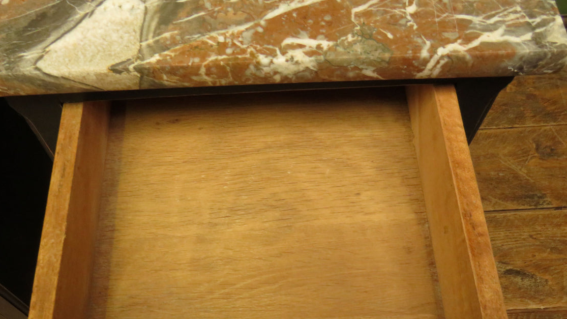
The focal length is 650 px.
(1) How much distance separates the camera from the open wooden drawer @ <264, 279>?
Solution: Close to 50.7 cm.
